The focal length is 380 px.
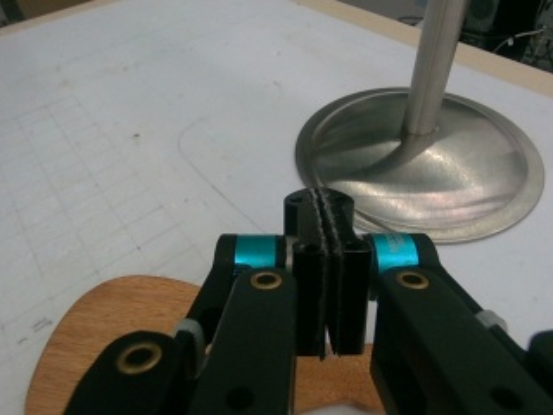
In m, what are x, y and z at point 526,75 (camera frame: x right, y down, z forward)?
(0.197, -0.104, 0.293)

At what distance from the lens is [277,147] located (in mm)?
253

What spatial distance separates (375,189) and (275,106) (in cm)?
11.5

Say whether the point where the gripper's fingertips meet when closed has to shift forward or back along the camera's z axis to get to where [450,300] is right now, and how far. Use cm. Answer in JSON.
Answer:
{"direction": "back", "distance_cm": 5.2}

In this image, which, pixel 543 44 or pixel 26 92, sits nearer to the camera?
pixel 26 92

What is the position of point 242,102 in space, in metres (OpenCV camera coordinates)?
(-0.026, -0.082, 0.295)

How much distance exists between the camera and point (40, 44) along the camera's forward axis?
40.9cm

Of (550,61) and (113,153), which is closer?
(113,153)

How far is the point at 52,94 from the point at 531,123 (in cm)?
38.0

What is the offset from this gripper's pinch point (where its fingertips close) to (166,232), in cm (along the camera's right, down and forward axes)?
(-7.0, 0.8, 9.7)

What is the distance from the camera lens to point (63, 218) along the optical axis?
22.4cm

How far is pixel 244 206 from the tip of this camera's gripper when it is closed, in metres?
0.110

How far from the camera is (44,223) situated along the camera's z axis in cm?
22.2

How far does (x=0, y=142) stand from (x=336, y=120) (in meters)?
0.253

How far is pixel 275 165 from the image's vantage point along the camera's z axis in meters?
0.241

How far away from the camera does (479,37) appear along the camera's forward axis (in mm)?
1367

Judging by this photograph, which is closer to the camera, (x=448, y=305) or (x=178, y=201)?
(x=448, y=305)

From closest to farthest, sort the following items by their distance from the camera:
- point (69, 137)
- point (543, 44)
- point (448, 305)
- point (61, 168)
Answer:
point (448, 305)
point (61, 168)
point (69, 137)
point (543, 44)

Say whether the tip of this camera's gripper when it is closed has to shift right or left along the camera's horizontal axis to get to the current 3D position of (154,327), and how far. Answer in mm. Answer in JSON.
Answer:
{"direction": "left", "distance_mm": 61}

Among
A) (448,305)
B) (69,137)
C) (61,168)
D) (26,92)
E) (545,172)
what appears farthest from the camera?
(26,92)

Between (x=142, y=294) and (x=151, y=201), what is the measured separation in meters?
0.071

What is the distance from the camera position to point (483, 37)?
1.355 m

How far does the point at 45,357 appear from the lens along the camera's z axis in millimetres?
155

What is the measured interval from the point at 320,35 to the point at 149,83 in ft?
0.559

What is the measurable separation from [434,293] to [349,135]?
199mm

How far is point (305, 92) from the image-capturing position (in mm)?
299

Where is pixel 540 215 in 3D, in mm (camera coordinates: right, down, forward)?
(139, 4, 197)
